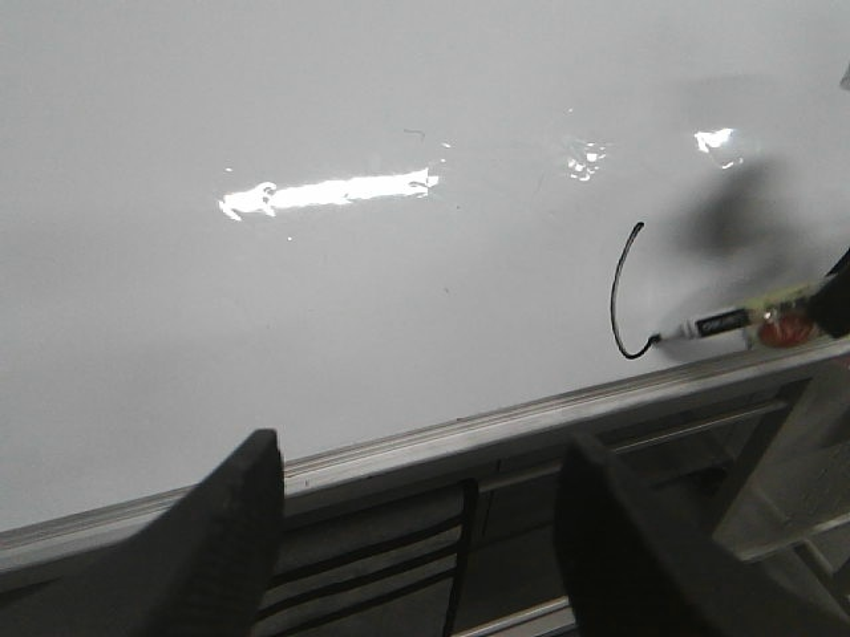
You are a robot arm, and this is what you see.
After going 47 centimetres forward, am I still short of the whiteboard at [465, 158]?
No
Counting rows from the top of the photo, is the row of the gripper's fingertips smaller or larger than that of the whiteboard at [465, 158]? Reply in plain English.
The row number is larger for the gripper's fingertips.
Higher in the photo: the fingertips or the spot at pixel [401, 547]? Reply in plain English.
The fingertips are higher in the photo.
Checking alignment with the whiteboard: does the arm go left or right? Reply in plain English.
From the hand's current position, the whiteboard is to the right.
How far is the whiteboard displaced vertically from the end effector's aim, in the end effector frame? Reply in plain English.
In the wrist view, the vertical jog that puts the tool tip in line with the whiteboard is 1.6 centimetres up.
